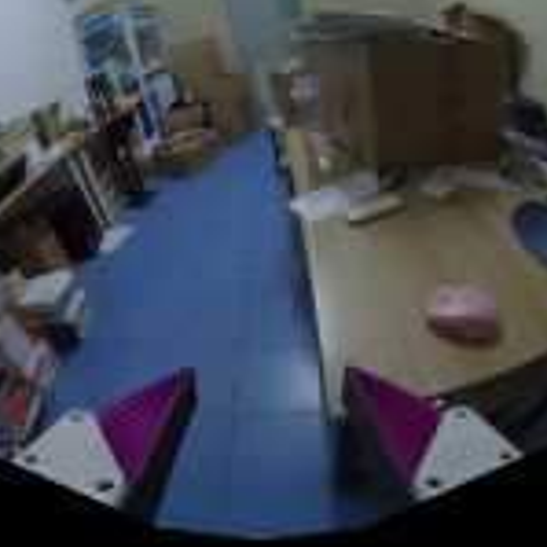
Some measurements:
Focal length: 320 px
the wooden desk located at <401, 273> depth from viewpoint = 0.44 meters
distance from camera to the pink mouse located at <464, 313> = 0.33 meters
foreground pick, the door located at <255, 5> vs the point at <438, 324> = the point at <438, 324>
